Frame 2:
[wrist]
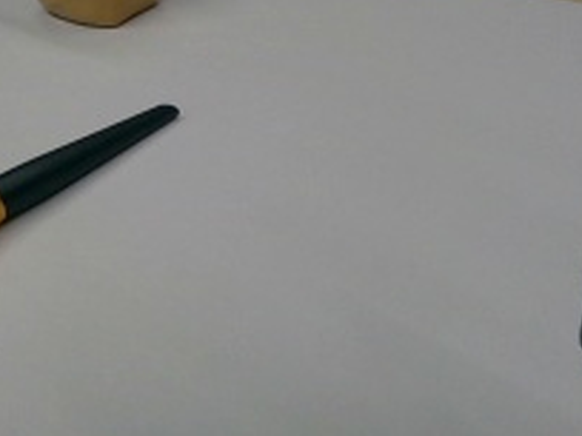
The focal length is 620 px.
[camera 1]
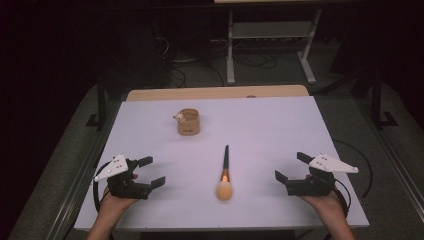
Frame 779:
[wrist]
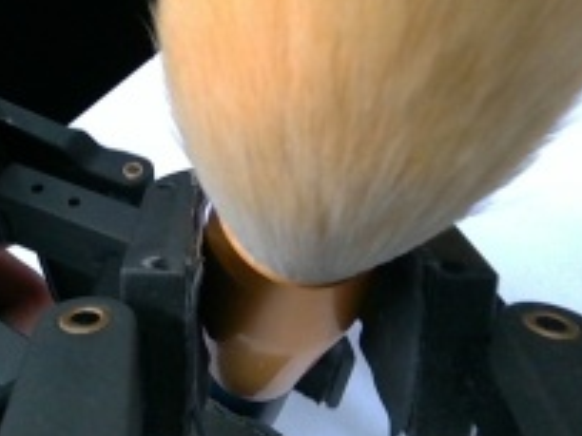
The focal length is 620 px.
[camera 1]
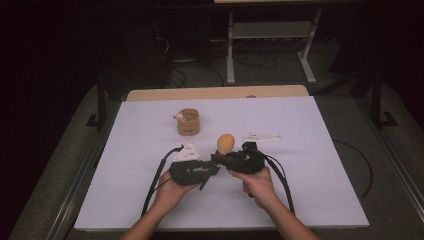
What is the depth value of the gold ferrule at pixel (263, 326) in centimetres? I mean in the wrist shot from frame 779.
approximately 8.6 centimeters
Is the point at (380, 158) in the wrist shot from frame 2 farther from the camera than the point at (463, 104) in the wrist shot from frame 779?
yes
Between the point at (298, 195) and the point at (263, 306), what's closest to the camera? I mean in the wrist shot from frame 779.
the point at (298, 195)
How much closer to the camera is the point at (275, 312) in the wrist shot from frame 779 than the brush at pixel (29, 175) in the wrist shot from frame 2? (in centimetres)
16.2 centimeters
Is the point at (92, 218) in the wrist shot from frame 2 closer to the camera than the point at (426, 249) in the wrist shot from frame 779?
no
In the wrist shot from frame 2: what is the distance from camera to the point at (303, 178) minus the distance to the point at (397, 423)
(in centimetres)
approximately 8.2 centimeters
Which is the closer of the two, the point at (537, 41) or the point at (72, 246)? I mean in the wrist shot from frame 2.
the point at (72, 246)
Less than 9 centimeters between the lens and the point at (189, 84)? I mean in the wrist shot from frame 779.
yes
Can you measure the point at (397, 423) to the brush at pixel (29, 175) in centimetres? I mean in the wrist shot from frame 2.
approximately 16.8 centimeters
